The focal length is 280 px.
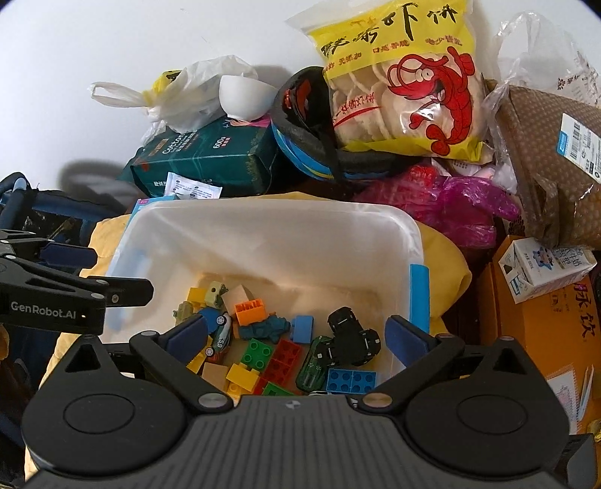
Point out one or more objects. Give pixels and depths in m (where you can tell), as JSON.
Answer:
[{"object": "milk carton", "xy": [545, 267]}, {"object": "orange box", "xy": [545, 339]}, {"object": "bricks", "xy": [252, 310], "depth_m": 0.294}]

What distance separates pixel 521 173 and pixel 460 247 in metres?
0.12

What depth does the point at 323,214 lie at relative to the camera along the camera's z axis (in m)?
0.22

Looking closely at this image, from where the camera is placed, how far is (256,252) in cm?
29.1

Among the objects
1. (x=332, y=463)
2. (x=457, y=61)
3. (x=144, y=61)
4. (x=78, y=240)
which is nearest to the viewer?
(x=332, y=463)

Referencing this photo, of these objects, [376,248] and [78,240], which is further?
[78,240]

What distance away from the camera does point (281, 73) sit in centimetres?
43.3

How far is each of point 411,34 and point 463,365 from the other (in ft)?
1.14

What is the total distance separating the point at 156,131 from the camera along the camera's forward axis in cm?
42.7

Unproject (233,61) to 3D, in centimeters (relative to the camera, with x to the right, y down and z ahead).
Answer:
(-10.2, -29.8, 35.2)

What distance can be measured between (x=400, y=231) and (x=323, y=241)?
2.96 inches

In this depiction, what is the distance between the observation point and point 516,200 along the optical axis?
0.27m

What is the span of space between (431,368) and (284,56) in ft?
1.66

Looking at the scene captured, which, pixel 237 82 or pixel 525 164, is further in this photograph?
pixel 237 82

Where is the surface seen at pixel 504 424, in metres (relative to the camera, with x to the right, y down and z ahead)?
(0.044, 0.037, 0.040)

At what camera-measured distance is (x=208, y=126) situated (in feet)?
1.46

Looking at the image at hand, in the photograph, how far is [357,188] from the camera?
38.8 cm

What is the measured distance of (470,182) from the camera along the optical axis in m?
0.29
